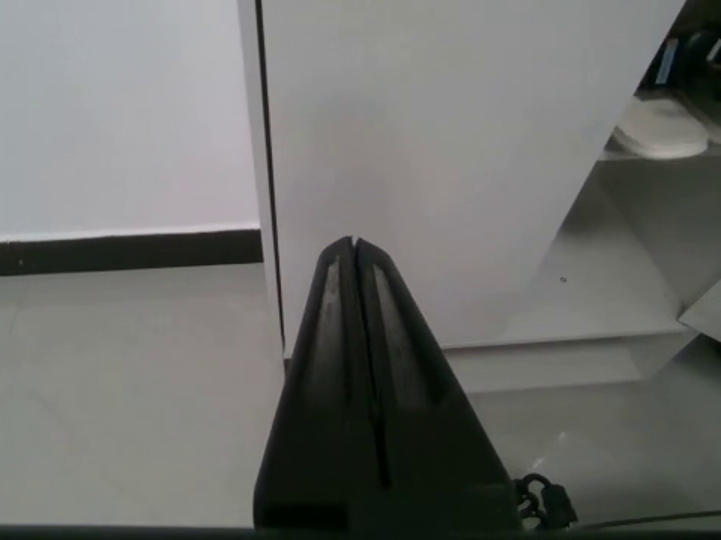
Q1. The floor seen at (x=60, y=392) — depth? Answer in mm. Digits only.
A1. 576

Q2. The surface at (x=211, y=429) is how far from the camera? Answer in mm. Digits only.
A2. 573

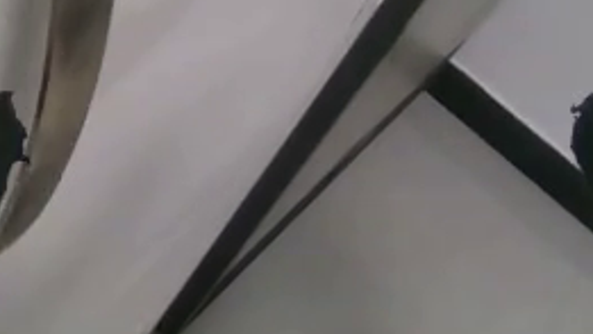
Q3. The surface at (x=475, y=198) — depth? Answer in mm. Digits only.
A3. 1324

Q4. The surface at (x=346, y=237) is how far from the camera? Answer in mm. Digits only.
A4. 1118

